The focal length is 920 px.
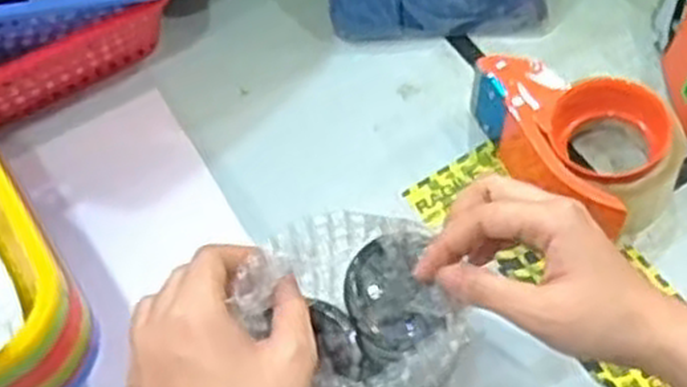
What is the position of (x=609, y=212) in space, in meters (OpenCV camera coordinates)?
(0.166, 0.012, 0.565)

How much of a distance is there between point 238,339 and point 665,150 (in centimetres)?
31.9

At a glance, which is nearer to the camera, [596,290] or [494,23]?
[596,290]

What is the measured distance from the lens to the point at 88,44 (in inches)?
26.62

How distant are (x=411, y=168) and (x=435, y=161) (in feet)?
0.060

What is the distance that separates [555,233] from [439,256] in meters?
0.059

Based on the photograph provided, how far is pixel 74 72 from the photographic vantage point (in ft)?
2.284

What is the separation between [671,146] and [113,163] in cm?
39.0

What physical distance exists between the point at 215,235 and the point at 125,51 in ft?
0.539

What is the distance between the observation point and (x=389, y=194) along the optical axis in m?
0.653

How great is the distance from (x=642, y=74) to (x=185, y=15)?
36.6cm

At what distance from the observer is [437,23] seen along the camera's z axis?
0.699 m

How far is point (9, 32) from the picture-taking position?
63.1 cm

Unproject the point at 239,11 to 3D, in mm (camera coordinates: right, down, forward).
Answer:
(-84, -148, 754)

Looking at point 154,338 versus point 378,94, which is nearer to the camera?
point 154,338

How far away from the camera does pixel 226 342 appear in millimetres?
408

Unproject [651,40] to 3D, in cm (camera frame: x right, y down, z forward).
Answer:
(23.6, -11.7, 68.1)

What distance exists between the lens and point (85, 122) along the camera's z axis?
2.326 ft

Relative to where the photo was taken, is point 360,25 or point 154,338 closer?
point 154,338

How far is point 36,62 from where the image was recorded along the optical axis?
0.678 metres

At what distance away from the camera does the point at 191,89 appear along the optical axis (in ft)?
2.342
